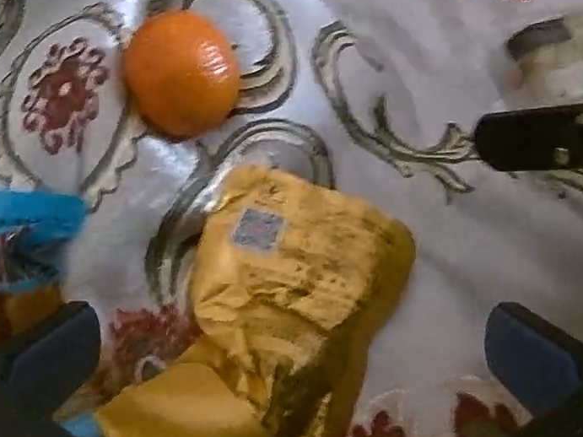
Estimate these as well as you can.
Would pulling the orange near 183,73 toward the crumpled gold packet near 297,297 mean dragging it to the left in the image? no
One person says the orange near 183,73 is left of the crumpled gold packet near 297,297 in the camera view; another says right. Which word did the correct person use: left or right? left
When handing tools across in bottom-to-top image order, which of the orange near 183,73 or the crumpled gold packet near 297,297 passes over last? the orange
